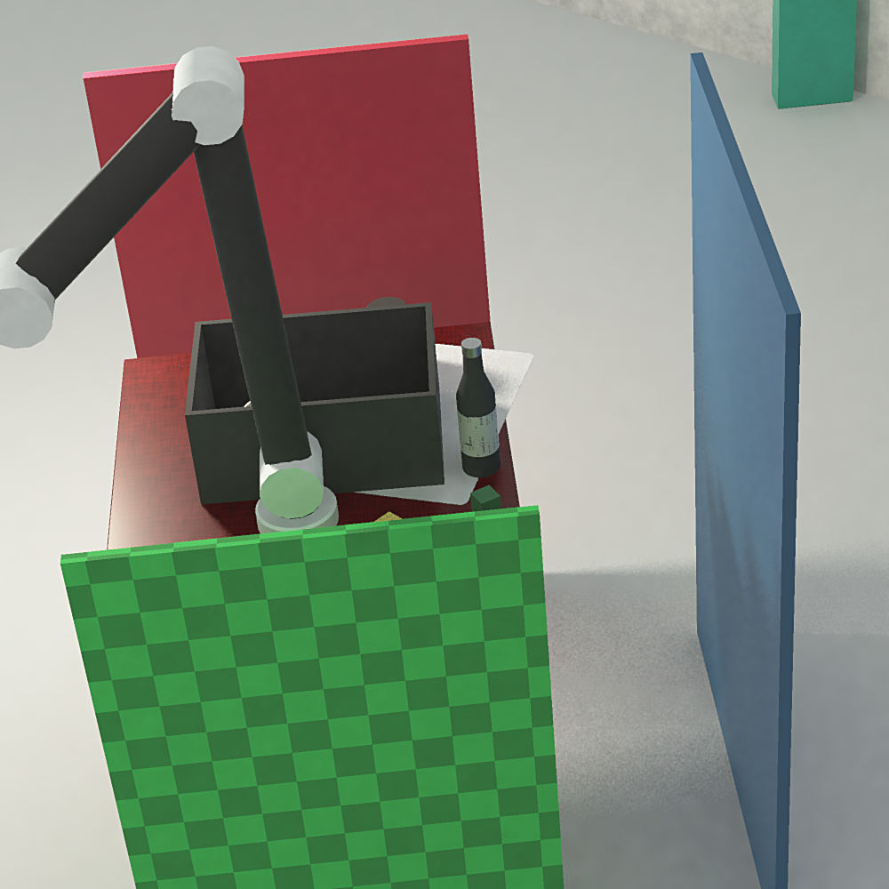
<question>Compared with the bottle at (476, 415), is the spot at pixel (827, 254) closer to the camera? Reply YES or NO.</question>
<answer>NO</answer>
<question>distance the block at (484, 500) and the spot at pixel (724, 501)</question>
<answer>around 0.53 m</answer>
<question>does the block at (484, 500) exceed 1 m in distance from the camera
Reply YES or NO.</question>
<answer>YES</answer>
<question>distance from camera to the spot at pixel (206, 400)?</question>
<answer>around 3.47 m</answer>
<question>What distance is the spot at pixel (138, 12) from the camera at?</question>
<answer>around 6.71 m</answer>
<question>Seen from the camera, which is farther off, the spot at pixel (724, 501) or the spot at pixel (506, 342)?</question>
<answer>the spot at pixel (506, 342)</answer>
